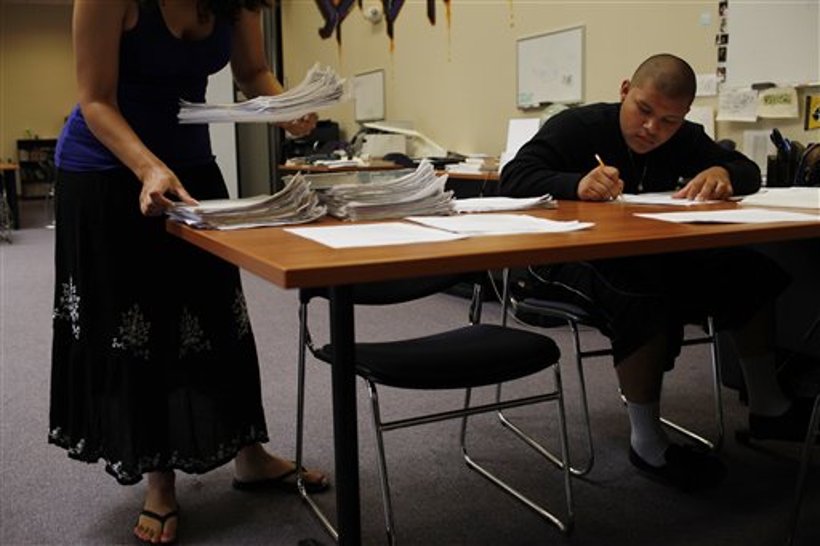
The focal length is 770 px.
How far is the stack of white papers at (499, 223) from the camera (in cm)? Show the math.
Endpoints: (412, 221), (591, 223)
Actual size ~ 28.8 cm
Size in pixels = sqrt((591 - 412)**2 + (223 - 221)**2) = 179 px
Distance from the camera = focal length * actual size / size in pixels = 770 * 28.8 / 179 = 123.9 cm
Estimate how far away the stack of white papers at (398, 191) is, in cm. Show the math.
Endpoints: (325, 202), (452, 192)
Actual size ~ 23.2 cm
Size in pixels = sqrt((452 - 325)**2 + (202 - 192)**2) = 127 px
Distance from the camera = focal length * actual size / size in pixels = 770 * 23.2 / 127 = 140.7 cm
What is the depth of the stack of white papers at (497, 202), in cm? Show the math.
Endpoints: (453, 206), (554, 202)
Actual size ~ 20.7 cm
Size in pixels = sqrt((554 - 453)**2 + (206 - 202)**2) = 101 px
Distance from the camera = focal length * actual size / size in pixels = 770 * 20.7 / 101 = 157.8 cm
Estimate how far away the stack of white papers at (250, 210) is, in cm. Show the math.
Endpoints: (168, 217), (310, 183)
Actual size ~ 23.9 cm
Size in pixels = sqrt((310 - 168)**2 + (217 - 183)**2) = 146 px
Distance from the camera = focal length * actual size / size in pixels = 770 * 23.9 / 146 = 126.0 cm
